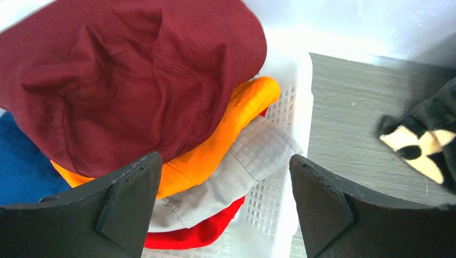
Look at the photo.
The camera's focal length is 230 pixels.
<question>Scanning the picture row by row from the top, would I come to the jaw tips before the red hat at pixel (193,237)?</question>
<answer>Yes.</answer>
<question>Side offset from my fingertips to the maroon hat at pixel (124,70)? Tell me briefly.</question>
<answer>Probably 100 millimeters to the left.</answer>
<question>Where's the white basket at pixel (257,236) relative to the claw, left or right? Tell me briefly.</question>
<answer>Hmm, right.</answer>
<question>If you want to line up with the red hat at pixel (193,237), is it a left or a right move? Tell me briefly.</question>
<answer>left</answer>
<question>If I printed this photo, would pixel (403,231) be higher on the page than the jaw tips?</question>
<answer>No.</answer>
